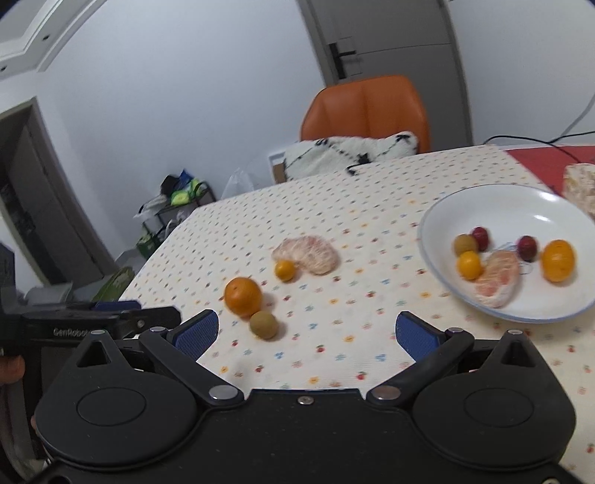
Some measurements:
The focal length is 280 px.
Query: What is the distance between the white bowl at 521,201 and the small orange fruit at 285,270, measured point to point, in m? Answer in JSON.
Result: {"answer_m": 0.291}
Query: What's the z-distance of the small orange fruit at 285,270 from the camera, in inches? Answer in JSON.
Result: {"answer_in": 12.1}
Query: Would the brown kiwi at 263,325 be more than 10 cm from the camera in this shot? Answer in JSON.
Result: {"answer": true}
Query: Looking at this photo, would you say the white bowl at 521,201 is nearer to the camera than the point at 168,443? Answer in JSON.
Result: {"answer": false}
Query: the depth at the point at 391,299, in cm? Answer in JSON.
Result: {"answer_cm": 24.6}
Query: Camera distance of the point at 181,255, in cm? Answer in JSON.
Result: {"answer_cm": 45.7}
